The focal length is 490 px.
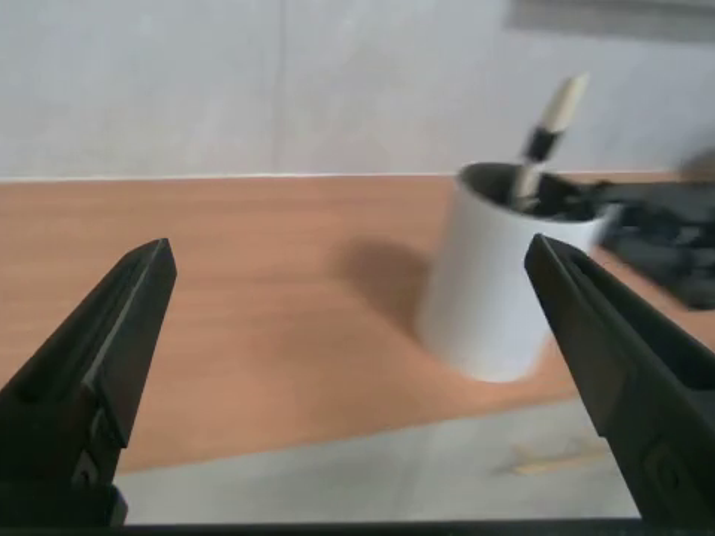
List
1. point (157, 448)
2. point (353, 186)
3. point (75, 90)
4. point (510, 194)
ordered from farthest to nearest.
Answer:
1. point (353, 186)
2. point (75, 90)
3. point (510, 194)
4. point (157, 448)

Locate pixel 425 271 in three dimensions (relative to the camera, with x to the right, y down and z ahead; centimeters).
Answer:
(8.7, 0.5, 64.5)

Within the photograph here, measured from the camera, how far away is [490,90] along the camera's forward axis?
909 millimetres

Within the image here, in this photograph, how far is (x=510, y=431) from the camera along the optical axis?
53.0 centimetres

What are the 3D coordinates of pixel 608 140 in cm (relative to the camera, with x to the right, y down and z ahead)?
(53.6, -27.4, 108.3)

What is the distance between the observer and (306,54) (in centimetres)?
75.7

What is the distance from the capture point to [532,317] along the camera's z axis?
0.46 m

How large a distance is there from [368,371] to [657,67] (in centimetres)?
94.1

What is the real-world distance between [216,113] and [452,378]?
0.55 m

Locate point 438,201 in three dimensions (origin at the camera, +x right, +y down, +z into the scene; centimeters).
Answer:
(13.8, -11.5, 85.3)

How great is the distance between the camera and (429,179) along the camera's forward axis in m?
0.94

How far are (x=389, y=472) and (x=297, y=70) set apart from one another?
607mm

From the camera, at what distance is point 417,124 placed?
0.90m

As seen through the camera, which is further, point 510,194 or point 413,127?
point 413,127

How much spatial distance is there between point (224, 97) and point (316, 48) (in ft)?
0.54

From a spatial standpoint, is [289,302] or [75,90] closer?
[289,302]

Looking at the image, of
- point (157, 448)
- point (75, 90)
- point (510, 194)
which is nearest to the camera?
point (157, 448)

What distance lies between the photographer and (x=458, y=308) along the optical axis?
0.46 metres

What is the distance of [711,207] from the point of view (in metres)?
1.01

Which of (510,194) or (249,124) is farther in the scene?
(249,124)

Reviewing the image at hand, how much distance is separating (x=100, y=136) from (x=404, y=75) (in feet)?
1.66

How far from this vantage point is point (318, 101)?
809 mm

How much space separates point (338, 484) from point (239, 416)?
12.1cm
